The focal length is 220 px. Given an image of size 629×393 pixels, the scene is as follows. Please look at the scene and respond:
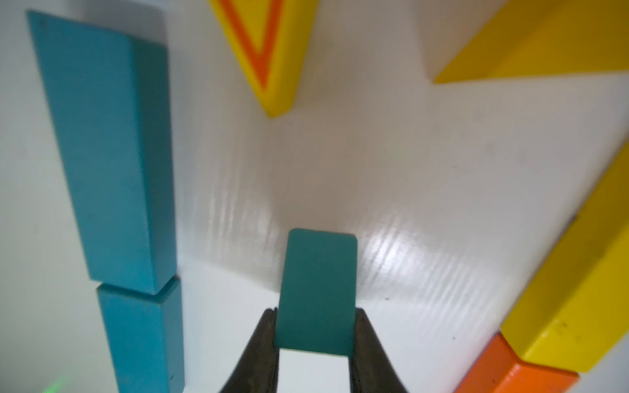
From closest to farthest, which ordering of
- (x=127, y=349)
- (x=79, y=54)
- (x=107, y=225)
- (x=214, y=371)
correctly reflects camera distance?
(x=79, y=54), (x=107, y=225), (x=127, y=349), (x=214, y=371)

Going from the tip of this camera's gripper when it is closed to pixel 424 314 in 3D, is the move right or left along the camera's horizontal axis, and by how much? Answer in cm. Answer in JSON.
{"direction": "right", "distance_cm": 5.4}

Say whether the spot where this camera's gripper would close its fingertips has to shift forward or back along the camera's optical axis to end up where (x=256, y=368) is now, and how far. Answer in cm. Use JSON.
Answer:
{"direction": "back", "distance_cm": 3.1}

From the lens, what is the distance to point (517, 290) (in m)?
0.099

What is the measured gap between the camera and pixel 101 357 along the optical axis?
137 millimetres

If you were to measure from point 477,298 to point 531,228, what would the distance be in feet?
0.122

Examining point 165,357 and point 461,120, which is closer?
point 461,120

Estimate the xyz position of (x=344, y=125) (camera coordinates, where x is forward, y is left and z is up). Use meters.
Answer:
(0.078, -0.011, 0.023)

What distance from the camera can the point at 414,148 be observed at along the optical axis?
7.9 cm

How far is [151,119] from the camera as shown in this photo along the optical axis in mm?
73

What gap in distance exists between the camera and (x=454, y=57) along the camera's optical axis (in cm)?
6.8

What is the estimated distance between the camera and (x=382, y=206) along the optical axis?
0.290ft

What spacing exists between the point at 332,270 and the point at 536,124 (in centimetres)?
8.5

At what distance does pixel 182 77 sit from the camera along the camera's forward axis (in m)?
0.075

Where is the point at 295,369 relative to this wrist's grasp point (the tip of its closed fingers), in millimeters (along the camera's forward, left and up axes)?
(35, 11, -46)

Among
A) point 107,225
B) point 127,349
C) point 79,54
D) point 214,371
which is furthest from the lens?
point 214,371

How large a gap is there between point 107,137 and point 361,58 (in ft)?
0.280

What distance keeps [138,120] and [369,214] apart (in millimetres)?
86

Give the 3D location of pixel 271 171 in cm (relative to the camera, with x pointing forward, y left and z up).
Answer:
(8.6, 1.7, 0.9)

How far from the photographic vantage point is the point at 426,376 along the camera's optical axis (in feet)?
0.410

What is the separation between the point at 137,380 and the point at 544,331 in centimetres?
19.7

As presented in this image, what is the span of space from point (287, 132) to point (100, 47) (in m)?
0.056

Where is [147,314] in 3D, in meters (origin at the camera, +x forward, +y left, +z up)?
(0.100, 0.076, -0.050)

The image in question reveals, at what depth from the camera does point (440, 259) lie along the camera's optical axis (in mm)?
96

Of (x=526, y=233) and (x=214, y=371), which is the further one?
(x=214, y=371)

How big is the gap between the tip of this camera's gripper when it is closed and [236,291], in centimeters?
4.2

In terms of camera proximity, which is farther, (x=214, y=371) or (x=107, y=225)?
(x=214, y=371)
